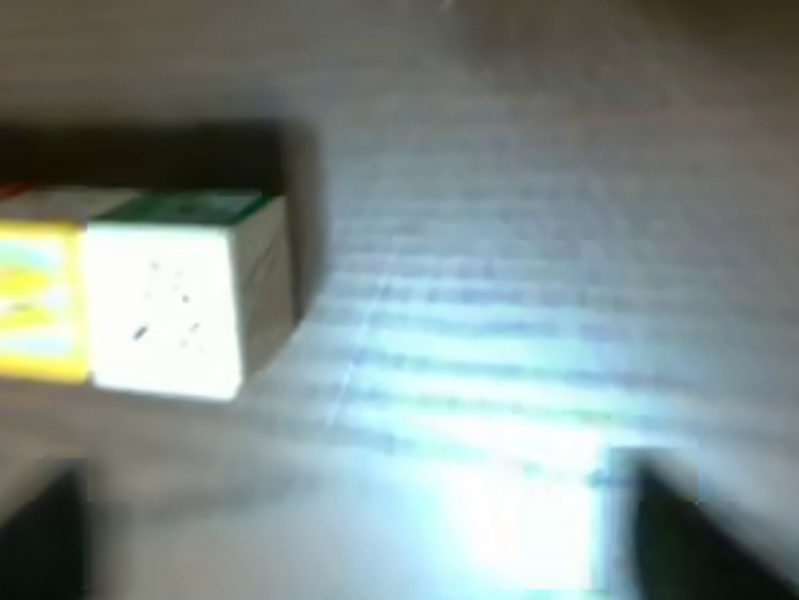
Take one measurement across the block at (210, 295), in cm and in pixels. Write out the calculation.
Real span: about 3.8 cm
Endpoints: (88, 301), (289, 292)
Apparent span = sqrt((289 - 88)^2 + (301 - 292)^2) = 201 px
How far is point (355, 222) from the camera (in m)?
0.17
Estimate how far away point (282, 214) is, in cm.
17.5
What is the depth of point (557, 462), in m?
0.17
